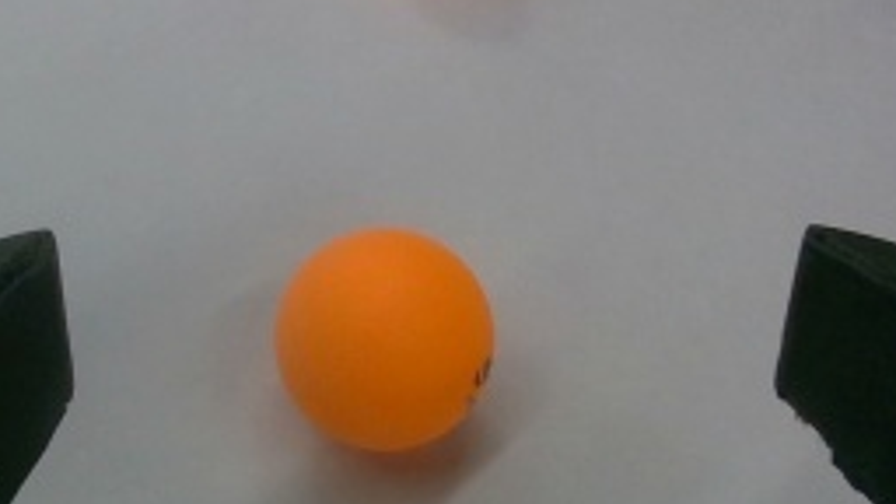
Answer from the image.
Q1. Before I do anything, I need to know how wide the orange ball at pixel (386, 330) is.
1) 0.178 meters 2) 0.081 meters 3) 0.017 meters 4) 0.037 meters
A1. 4

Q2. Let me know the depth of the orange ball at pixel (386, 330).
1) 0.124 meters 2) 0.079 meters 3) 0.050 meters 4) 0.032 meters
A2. 1

